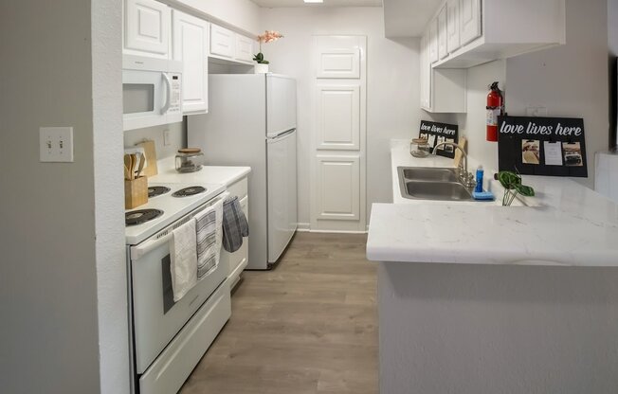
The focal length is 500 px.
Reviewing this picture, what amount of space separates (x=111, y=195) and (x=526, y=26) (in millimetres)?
1728

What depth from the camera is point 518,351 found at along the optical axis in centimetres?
136

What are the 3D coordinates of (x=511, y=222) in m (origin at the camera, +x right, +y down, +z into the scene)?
(0.60, 0.07, 1.49)

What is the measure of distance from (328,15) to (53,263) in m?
4.11

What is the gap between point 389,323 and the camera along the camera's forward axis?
4.61ft

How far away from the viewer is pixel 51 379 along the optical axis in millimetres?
1814

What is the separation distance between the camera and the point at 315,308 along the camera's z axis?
3428 mm

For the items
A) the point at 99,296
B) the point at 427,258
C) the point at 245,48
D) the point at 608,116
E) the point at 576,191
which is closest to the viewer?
the point at 427,258

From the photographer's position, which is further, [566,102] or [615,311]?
[566,102]

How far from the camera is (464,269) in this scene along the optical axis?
1.37 m

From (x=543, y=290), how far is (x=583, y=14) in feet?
6.05

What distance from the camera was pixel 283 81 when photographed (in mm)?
4457

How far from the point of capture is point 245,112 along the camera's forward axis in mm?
3996

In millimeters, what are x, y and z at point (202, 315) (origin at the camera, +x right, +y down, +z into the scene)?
(-575, 642, 2709)

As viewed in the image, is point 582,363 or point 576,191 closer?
point 582,363

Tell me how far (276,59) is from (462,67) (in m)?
2.09

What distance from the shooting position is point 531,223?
148 centimetres

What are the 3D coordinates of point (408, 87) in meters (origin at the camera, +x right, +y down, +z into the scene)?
(1.02, -1.12, 5.15)

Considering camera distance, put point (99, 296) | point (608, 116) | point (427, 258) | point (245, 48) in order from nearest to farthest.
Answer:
point (427, 258)
point (99, 296)
point (608, 116)
point (245, 48)

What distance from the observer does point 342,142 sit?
5281mm

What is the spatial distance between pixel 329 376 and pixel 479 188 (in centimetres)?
122

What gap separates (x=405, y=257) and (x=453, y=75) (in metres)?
3.01

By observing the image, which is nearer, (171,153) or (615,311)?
(615,311)
